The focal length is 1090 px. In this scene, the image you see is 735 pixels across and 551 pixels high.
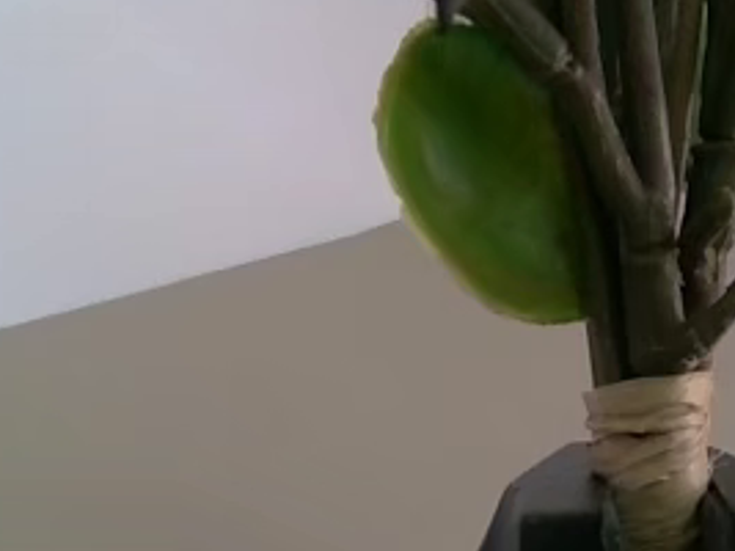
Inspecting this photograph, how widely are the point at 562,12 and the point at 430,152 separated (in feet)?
0.052

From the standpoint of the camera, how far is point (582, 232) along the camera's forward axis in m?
0.089

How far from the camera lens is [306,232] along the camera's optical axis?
83.1 centimetres

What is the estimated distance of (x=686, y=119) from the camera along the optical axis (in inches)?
3.55

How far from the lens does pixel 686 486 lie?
8.5 cm

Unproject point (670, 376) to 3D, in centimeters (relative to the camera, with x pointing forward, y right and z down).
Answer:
(8.6, 2.5, 0.8)

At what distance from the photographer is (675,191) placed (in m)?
0.088

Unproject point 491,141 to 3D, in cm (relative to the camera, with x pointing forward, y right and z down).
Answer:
(9.1, 1.0, -1.1)

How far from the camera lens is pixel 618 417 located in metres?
0.087

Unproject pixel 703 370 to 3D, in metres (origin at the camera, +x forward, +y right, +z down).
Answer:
(0.087, 0.028, 0.008)

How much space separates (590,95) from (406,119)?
0.016 m

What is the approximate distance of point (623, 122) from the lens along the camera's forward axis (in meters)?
0.090

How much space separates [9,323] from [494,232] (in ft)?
1.972

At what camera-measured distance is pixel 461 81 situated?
0.301ft

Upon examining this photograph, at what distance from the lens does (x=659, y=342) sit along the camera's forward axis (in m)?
0.086
